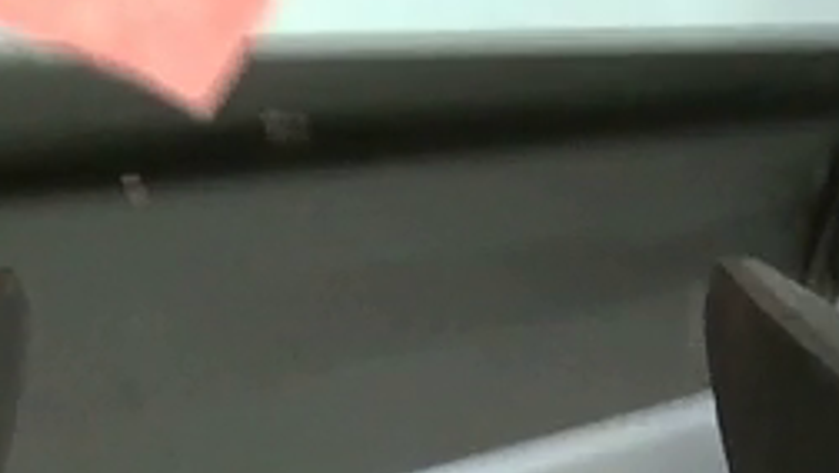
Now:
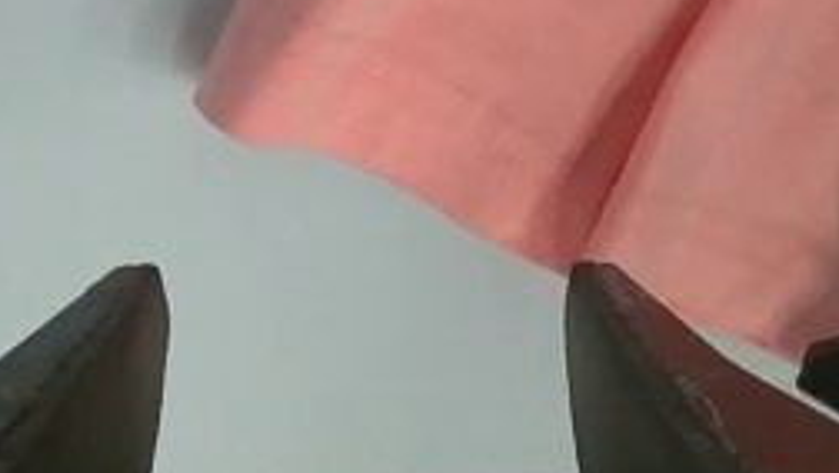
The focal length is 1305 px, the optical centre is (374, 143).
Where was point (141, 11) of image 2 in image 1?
out of view
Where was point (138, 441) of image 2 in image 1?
on the gripper
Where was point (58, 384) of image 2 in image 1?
on the gripper
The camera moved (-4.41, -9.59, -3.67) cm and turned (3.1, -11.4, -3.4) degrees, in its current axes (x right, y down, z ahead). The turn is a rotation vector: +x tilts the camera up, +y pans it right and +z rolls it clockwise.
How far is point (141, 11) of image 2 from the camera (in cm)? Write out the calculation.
Match in image 1: out of view, so can't triangulate
Depth by eye ≈ 24.2 cm
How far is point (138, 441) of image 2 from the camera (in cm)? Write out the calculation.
Match in image 1: it moves with the camera, so can't triangulate
Depth by eye ≈ 13.9 cm
